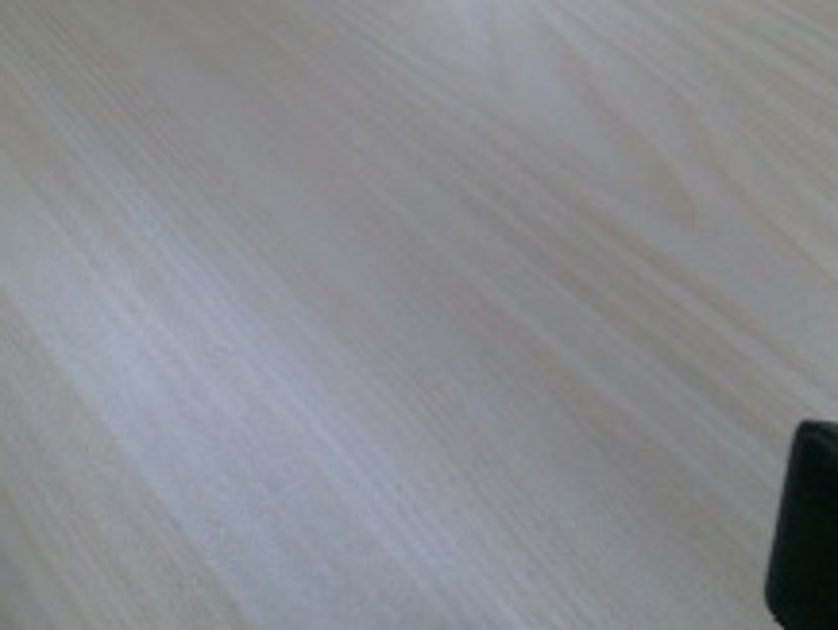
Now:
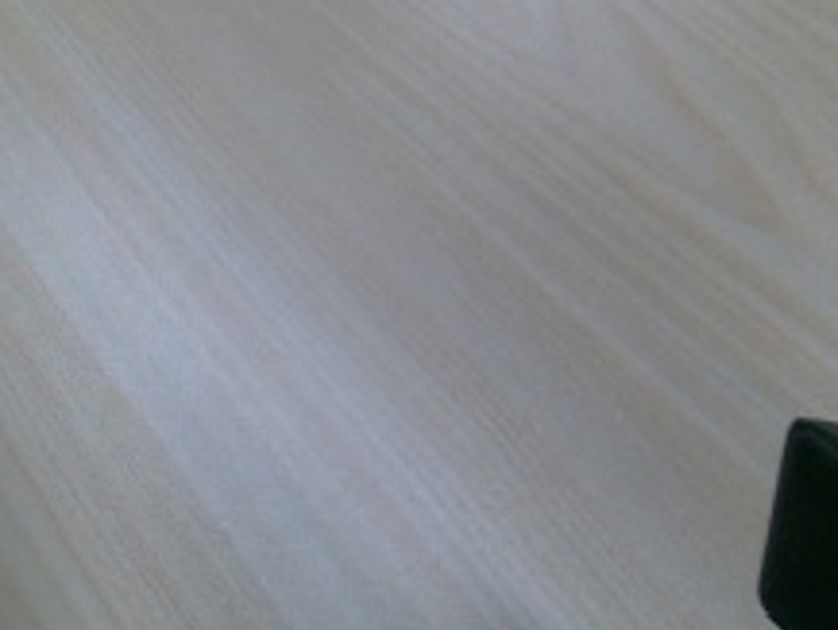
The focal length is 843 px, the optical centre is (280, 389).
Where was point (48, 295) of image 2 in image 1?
[7, 303]
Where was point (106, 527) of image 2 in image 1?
[63, 517]
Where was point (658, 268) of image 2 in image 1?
[582, 263]
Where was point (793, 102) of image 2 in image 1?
[708, 106]
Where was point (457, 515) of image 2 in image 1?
[394, 496]
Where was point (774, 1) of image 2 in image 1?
[690, 14]
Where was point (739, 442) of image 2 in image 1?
[658, 421]
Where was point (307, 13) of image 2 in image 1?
[251, 34]
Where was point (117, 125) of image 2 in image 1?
[73, 143]
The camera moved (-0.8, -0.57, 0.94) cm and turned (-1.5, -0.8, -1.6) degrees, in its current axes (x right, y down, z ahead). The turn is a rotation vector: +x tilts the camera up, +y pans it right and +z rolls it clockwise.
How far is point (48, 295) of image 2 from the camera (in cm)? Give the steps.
Same point in image 1: (7, 303)
Lens distortion: small
Corrected for the turn = (7, 303) rotated by (1.5, 0.8, 1.6) degrees = (22, 274)
Parallax in x = 22 - 48 = -26 px
Pixels from centre = 22 - 280 = -258 px
Depth = (focal length * move right - pixels from centre * move ahead) / parallax = (843 * (-0.8) - (-258) * 0.94) / (-26) = (-674.4 - (-242.52)) / (-26) = -431.88 / (-26) = 16.6 cm
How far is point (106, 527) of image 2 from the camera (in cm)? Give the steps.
Same point in image 1: (63, 517)
Lens distortion: small
Corrected for the turn = (63, 517) rotated by (1.5, 0.8, 1.6) degrees = (73, 488)
Parallax in y = 488 - 527 = -39 px
Pixels from centre = 488 - 389 = 99 px
Depth = (focal length * move down - pixels from centre * move ahead) / parallax = (843 * (-0.57) - 99 * 0.94) / (-39) = (-480.51 - 93.06) / (-39) = -573.57 / (-39) = 14.7 cm
